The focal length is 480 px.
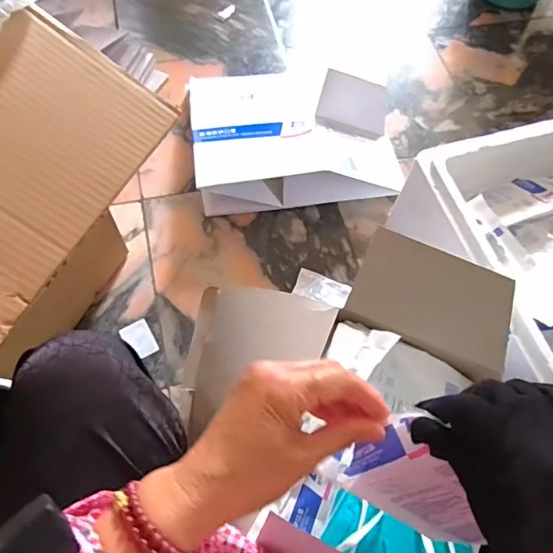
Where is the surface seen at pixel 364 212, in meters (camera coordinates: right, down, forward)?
(0.182, -0.132, 0.990)

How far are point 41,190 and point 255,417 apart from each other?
0.958 ft

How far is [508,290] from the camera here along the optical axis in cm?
49.4

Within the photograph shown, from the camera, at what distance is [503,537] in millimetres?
256

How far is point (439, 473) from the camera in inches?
12.71

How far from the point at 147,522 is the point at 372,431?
14.9 cm

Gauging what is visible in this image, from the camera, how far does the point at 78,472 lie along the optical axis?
0.384 m

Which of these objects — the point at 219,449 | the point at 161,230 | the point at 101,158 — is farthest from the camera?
the point at 161,230

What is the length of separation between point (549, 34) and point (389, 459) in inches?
53.76

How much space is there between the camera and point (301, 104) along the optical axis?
103.3 cm

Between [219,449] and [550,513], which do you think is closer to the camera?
[550,513]

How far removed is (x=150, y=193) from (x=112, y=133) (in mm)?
550

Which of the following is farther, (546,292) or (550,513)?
(546,292)

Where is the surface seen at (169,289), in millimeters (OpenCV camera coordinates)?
(-206, 25, 917)

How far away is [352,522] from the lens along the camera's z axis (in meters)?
0.433

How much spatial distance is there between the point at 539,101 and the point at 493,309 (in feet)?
2.958

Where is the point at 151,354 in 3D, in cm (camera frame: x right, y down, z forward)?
(-22.3, 14.0, 85.5)

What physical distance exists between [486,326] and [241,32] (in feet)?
3.370

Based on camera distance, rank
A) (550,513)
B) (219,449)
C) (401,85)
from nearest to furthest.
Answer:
(550,513) → (219,449) → (401,85)

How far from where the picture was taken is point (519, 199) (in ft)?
2.444

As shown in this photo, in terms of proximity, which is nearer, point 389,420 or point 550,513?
point 550,513

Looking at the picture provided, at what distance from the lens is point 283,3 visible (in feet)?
4.187

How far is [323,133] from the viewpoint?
38.97 inches
